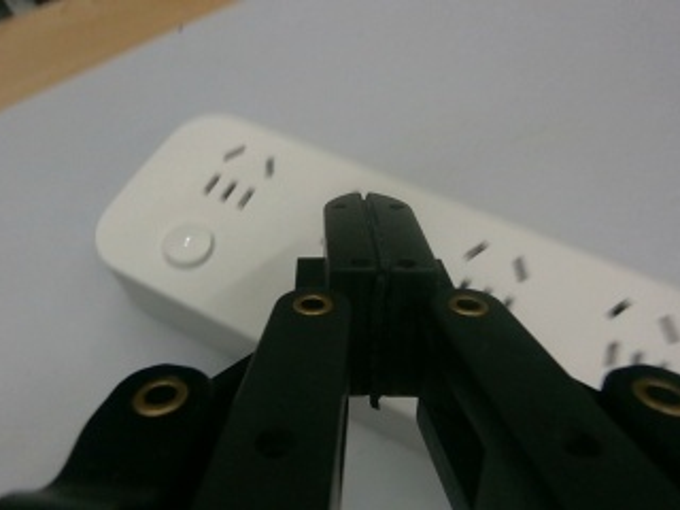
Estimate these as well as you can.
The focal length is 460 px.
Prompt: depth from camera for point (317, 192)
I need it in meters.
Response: 0.15m

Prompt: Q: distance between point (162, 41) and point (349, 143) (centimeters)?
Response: 11cm

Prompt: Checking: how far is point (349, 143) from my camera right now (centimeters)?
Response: 20cm

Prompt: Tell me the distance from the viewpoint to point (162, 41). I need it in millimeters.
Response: 229mm

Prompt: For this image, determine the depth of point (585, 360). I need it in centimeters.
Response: 12cm

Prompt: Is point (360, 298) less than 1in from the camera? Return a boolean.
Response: false

